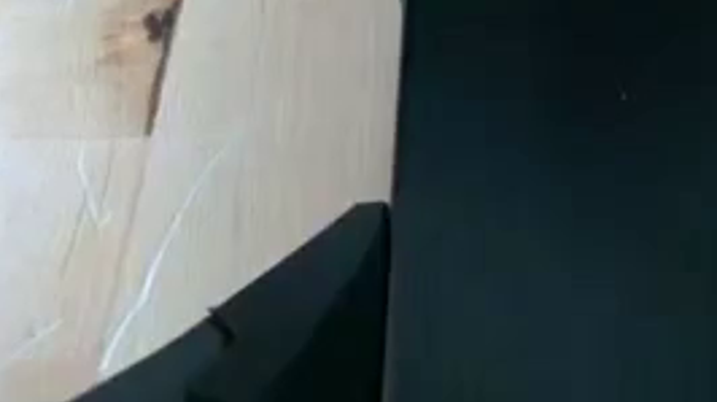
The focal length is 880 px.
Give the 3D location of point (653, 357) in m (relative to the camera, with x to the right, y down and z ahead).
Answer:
(0.031, 0.017, 0.090)

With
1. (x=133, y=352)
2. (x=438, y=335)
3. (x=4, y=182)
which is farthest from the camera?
(x=4, y=182)

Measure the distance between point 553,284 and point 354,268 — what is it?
0.023 m

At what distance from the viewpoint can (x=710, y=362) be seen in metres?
0.089

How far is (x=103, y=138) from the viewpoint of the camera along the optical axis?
179mm

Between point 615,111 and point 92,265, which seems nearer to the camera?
point 615,111

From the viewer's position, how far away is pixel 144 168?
17.4cm

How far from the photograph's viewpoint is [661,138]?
0.336 feet

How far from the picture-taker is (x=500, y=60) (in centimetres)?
10.9

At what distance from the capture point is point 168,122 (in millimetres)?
178

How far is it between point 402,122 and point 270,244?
0.201ft

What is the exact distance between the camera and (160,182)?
0.172 meters

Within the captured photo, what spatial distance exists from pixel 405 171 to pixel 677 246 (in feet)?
0.106

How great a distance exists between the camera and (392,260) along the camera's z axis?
96 millimetres

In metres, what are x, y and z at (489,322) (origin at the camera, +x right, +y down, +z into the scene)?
(0.014, 0.013, 0.093)

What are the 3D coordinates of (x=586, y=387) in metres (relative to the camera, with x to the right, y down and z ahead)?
(0.023, 0.019, 0.089)

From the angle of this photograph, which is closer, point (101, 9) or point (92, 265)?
point (92, 265)

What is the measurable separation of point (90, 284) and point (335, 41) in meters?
0.063

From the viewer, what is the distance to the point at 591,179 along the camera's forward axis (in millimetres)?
100

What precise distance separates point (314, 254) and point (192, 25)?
0.357ft

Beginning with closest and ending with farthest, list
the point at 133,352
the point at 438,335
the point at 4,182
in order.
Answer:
the point at 438,335
the point at 133,352
the point at 4,182

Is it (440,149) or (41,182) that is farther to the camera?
(41,182)
